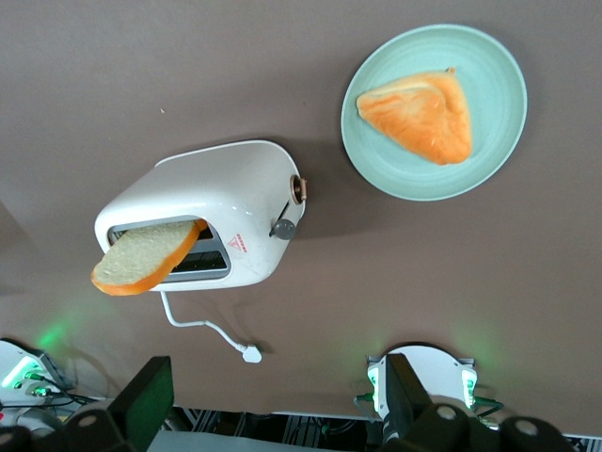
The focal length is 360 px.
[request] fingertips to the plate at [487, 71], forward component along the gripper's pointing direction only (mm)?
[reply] 255mm more.
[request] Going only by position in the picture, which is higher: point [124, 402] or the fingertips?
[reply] The fingertips are higher in the picture.
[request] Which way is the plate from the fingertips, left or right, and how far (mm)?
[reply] Probably 203mm right.
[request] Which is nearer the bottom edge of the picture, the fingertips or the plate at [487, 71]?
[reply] The fingertips are nearer the bottom of the picture than the plate at [487, 71].
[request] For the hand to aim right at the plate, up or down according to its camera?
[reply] Go up.
